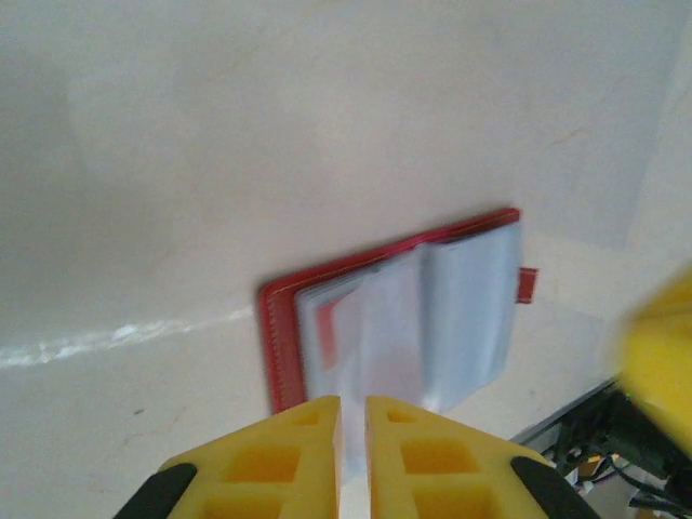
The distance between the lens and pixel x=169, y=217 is 12.8 centimetres.
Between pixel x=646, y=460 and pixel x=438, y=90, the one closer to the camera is pixel x=438, y=90.
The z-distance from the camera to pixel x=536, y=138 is 23.7 centimetres.
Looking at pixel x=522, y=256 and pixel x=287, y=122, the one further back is pixel x=522, y=256.
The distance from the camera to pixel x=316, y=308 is 15.8 centimetres.
